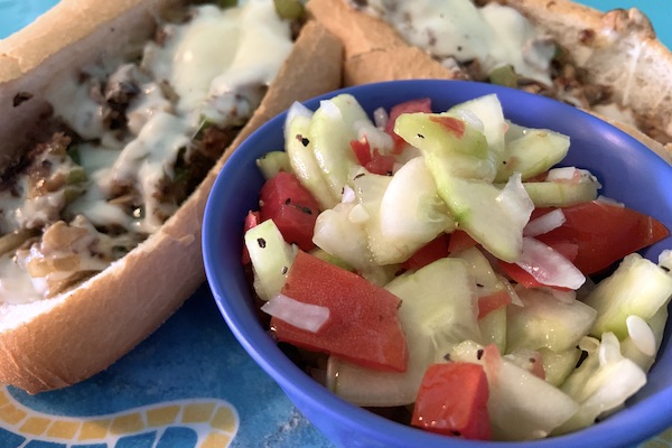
### Give me the depth of the tomato chunk at [348, 316].
~236 millimeters

### please estimate depth for the chopped white onion at [297, 313]
~238 millimeters

### The cucumber slice at [469, 180] is how far from the camera?
~249 millimeters

### Depth to the diced onion at [549, 266], please.
~244 millimeters

### Can you estimate how far the tomato chunk at [348, 316] is from the tomato cucumber salad at [454, 269]?
~27 millimeters

